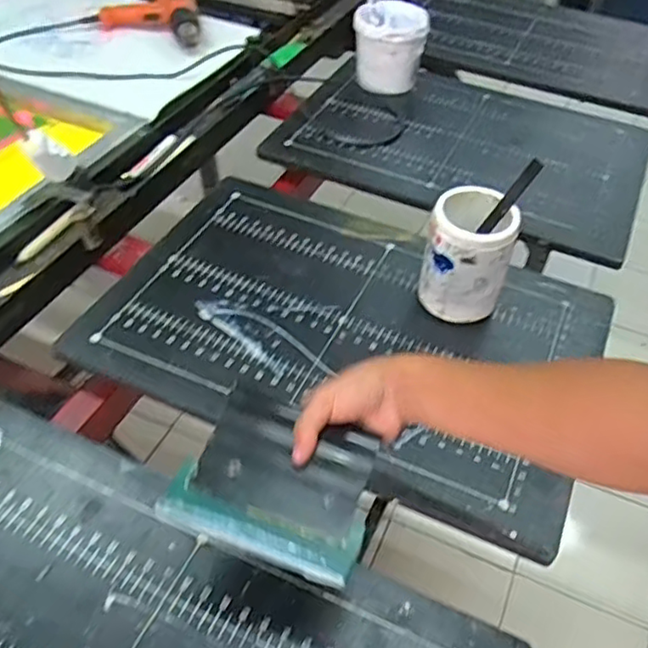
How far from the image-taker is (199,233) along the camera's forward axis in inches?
36.69

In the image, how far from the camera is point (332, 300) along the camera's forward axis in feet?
2.80

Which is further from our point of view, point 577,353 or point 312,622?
point 577,353

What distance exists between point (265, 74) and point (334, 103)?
0.14 m

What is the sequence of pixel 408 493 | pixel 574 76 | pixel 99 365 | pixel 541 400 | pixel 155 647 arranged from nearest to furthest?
pixel 541 400 → pixel 155 647 → pixel 408 493 → pixel 99 365 → pixel 574 76

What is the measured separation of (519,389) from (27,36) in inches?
52.12

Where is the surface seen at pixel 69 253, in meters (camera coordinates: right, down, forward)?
(-0.344, -0.095, 0.886)

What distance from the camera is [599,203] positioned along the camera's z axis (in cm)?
103.4

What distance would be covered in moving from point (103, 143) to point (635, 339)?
5.767ft

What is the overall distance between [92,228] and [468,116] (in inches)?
28.26

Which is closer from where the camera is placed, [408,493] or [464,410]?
[464,410]

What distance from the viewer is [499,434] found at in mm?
491

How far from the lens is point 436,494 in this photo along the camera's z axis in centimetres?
64.3

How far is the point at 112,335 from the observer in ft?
2.58

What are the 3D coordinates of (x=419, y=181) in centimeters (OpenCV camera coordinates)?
(15.5, -23.2, 104.1)

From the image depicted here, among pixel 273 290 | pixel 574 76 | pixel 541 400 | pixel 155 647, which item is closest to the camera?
pixel 541 400

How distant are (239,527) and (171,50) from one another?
113.2 centimetres

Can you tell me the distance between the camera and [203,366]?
2.480 ft

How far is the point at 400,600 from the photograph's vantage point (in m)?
0.57

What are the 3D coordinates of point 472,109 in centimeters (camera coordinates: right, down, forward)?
(28.7, -41.4, 122.9)

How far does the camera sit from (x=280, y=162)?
1.09m

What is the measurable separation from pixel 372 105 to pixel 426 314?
555 mm
